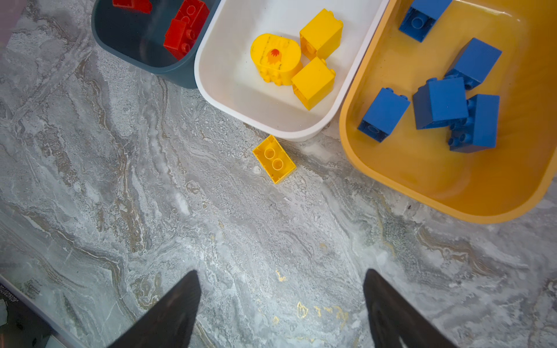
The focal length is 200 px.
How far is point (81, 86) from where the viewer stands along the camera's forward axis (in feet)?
1.058

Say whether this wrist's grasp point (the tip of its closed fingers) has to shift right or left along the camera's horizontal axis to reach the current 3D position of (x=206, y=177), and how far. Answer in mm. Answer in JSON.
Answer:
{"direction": "left", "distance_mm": 100}

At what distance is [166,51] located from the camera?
11.63 inches

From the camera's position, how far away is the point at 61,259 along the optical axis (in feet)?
0.966

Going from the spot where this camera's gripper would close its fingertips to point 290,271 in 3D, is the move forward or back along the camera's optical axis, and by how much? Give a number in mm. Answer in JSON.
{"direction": "forward", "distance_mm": 143}

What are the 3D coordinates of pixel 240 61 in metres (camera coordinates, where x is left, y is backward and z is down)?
(0.055, -0.270, -0.140)

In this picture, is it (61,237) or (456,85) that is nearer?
(456,85)

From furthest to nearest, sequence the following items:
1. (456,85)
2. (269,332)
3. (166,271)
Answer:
(166,271) > (269,332) > (456,85)

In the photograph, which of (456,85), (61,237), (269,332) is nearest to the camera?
(456,85)

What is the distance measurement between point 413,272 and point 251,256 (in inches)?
7.26

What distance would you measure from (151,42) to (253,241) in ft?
1.051

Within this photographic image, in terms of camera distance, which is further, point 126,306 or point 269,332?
point 126,306

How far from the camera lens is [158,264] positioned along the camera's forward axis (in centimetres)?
26.8

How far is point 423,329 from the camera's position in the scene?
0.061 metres

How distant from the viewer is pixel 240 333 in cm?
24.0

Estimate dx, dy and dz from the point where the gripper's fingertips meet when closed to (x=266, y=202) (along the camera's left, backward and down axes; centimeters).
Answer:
(1.6, -15.6, -1.1)

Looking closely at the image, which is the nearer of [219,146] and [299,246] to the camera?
[299,246]

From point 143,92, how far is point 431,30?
39.9 centimetres

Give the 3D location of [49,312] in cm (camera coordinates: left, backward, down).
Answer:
(34.0, -28.9, 19.8)

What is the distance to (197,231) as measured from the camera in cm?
26.3

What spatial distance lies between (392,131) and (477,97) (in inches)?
3.27

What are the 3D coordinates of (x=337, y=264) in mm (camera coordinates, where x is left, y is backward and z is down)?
(-67, -229, 104)

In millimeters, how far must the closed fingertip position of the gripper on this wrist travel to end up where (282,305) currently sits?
173

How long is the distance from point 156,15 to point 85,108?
18.0 cm

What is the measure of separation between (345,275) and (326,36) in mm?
257

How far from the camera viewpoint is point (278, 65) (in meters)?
0.229

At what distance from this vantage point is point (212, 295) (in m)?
0.250
